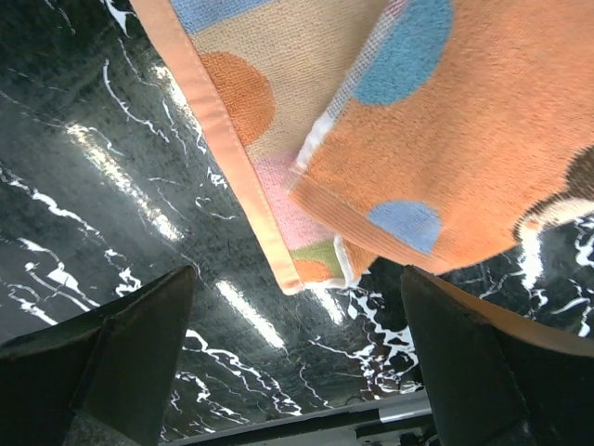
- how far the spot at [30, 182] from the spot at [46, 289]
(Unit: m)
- It comes to 0.090 meters.
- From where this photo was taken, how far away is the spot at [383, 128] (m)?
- Close to 0.152 meters.
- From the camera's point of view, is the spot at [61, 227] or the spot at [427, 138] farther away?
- the spot at [61, 227]
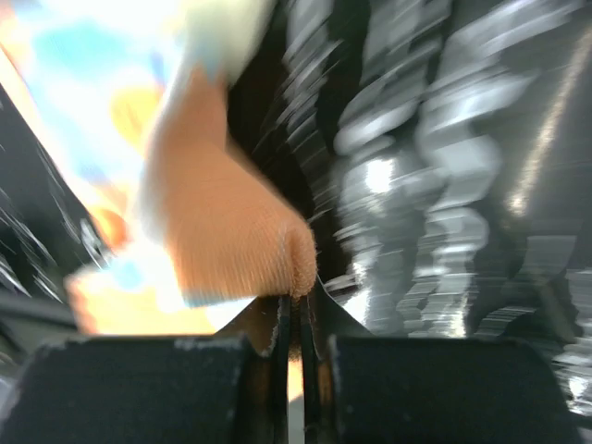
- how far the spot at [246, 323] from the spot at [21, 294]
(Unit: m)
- It comes to 0.327 meters.
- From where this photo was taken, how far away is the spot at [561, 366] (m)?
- Close to 0.232 meters.
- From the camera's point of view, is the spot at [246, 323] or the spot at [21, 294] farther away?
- the spot at [21, 294]
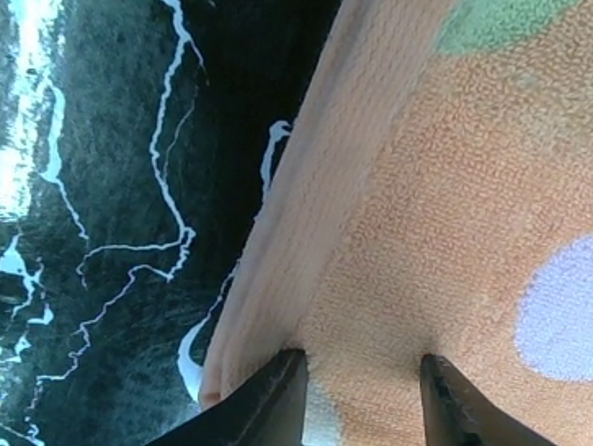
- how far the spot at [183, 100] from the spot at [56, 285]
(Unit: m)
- It comes to 0.048 meters.
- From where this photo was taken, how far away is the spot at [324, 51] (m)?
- Close to 0.118 meters.
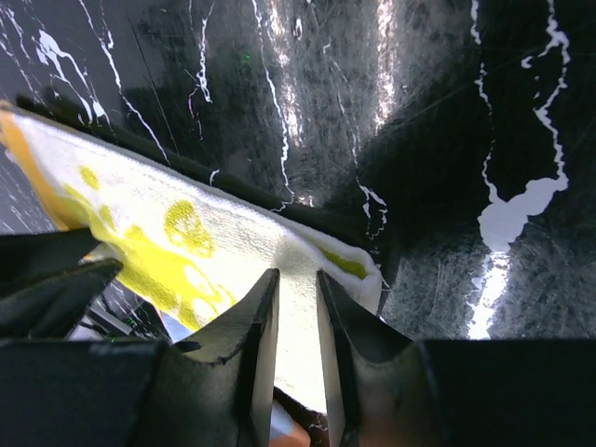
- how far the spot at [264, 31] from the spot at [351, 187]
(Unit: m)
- It comes to 0.051 meters.
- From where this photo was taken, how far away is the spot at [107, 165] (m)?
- Close to 0.176 meters.
